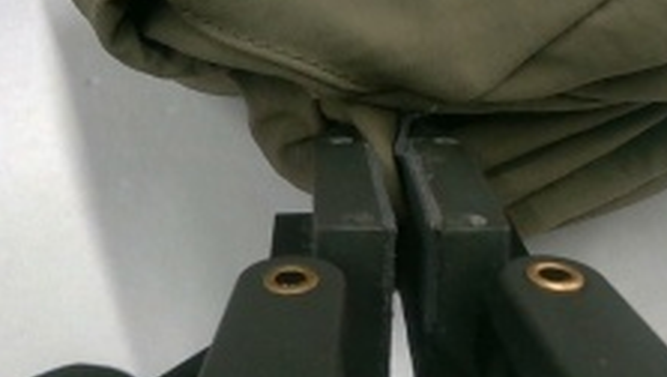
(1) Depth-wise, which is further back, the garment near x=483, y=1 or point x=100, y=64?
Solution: point x=100, y=64
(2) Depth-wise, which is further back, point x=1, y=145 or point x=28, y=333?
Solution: point x=1, y=145
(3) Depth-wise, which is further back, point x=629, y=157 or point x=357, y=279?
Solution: point x=629, y=157
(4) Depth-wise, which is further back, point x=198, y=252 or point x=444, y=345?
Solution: point x=198, y=252
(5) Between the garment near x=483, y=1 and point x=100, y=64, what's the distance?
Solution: approx. 0.132 m
